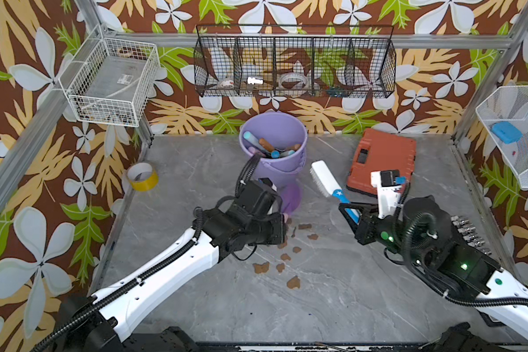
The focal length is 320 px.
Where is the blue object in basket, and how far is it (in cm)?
(506, 131), 86.8 cm
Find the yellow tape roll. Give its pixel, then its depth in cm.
(141, 176), 111.3 cm
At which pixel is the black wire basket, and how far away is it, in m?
(249, 60), 0.984 m
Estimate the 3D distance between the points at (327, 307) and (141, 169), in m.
0.733
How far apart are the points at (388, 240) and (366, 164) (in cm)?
50.6
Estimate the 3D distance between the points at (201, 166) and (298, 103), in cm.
40.7
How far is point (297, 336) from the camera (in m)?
0.804
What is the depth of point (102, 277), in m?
0.925
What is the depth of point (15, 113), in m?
0.654
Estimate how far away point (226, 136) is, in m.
1.245
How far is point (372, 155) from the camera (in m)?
1.106
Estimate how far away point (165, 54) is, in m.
0.999
